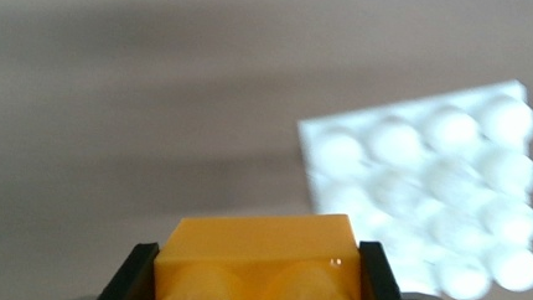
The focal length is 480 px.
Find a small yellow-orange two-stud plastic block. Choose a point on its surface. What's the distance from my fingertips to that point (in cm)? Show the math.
Where the fingertips would meet: at (260, 262), depth ≈ 16.4 cm
Small yellow-orange two-stud plastic block: at (268, 285), depth ≈ 13.7 cm
Forward = object depth - fingertip depth = 13.7 - 16.4 = -2.7 cm
Right of the fingertips ≈ 0.4 cm
Down from the fingertips ≈ -0.4 cm
Total distance = √(forward² + right² + down²) = √((-2.7)² + 0.4² + (-0.4)²) = 2.8 cm
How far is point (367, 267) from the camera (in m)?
0.14
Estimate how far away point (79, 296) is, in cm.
29.2
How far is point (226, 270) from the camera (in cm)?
13.8
